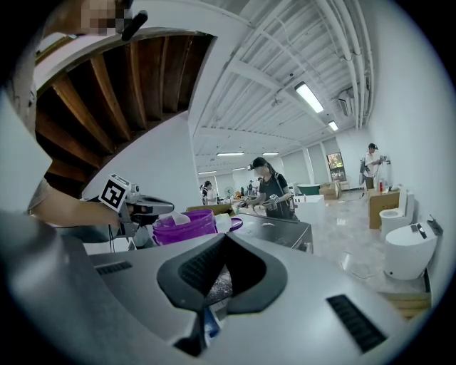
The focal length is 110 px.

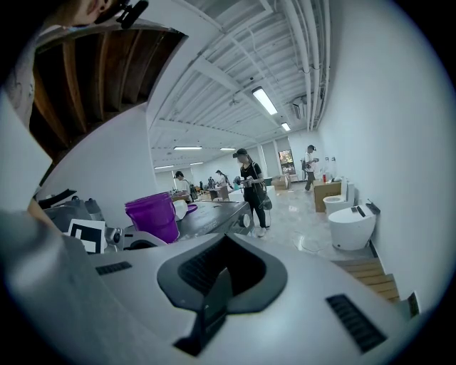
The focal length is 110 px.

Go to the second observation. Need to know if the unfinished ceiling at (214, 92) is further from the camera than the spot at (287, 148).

no

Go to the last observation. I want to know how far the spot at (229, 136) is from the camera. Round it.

roughly 14 feet

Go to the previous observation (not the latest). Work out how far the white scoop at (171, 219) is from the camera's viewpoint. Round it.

roughly 1 foot

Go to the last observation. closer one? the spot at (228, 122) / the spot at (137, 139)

the spot at (137, 139)

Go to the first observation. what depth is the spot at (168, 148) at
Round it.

roughly 5 feet

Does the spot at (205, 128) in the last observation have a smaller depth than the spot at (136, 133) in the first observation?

no

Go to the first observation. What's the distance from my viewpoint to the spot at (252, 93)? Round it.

roughly 5 feet

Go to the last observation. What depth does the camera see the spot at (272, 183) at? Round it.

roughly 16 feet

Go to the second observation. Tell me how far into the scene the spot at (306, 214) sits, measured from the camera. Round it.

roughly 7 feet

